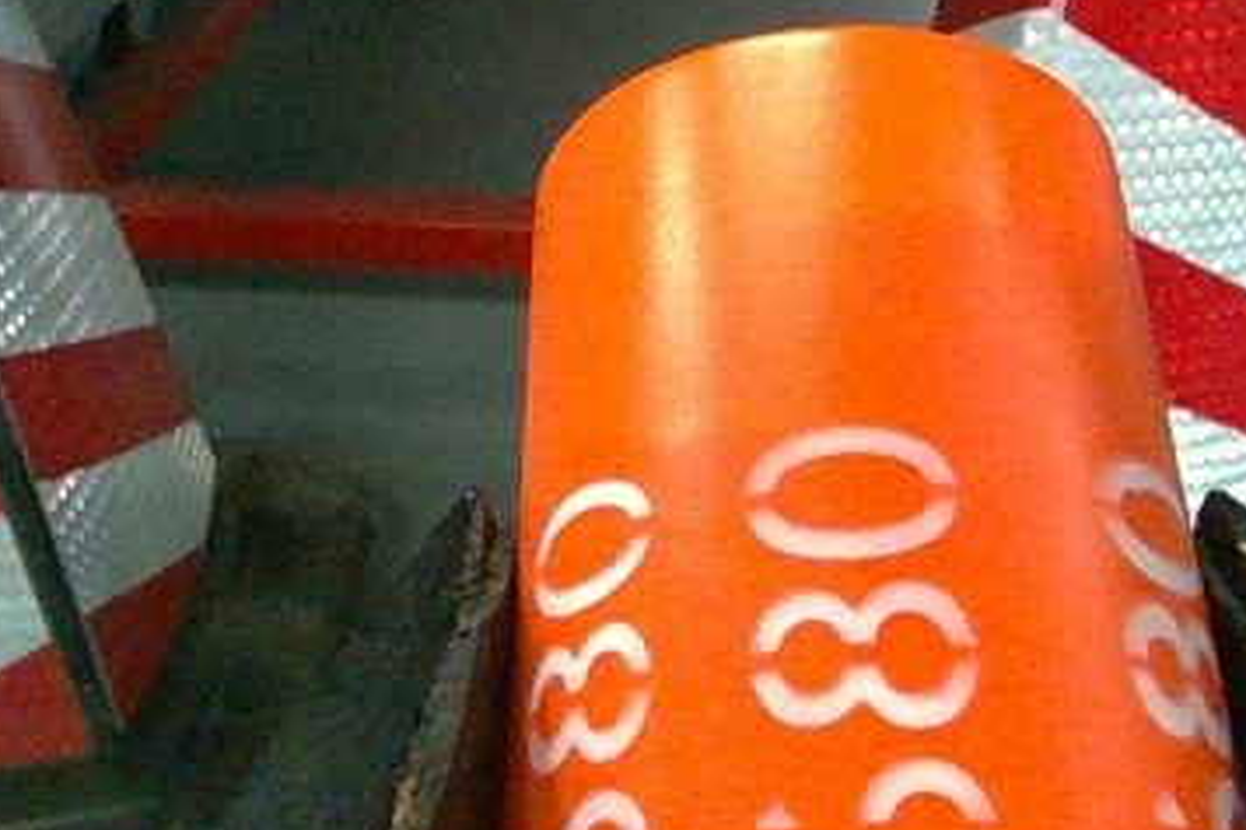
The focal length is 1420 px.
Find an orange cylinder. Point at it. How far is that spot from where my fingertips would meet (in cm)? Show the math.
Where the fingertips would meet: pixel (845, 553), depth ≈ 10.0 cm
Orange cylinder: pixel (866, 765), depth ≈ 6.7 cm
Ahead = object depth − fingertip depth = 6.7 − 10.0 = -3.3 cm
Right of the fingertips ≈ -0.2 cm
Down from the fingertips ≈ 0.3 cm
Distance = √(ahead² + right² + down²) = √((-3.3)² + (-0.2)² + 0.3²) = 3.3 cm
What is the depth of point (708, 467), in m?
0.08
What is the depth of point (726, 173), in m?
0.09
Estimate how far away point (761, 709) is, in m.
0.07
